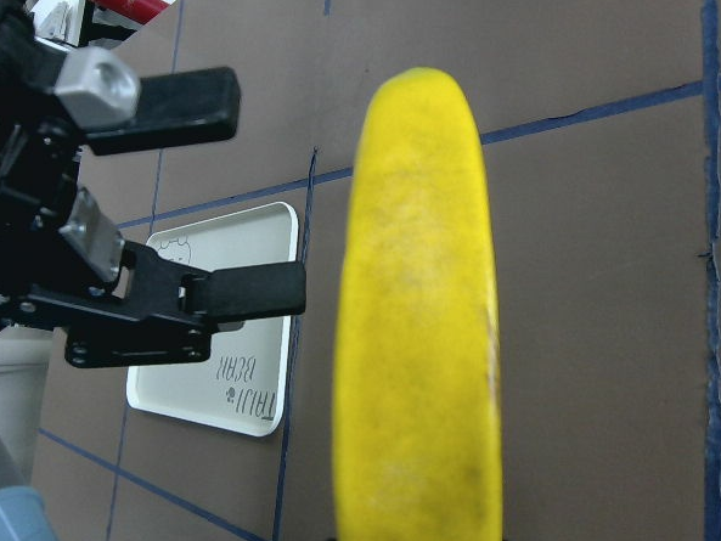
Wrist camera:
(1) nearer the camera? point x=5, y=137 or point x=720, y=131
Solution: point x=5, y=137
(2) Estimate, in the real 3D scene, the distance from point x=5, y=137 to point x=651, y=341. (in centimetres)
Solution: 36.4 centimeters
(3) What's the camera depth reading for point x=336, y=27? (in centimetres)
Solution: 65.3 centimeters
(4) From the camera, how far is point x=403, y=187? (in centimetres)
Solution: 13.1 centimeters
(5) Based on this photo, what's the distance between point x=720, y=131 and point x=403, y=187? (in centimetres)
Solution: 31.8 centimeters
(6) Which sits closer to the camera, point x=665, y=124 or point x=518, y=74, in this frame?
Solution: point x=665, y=124
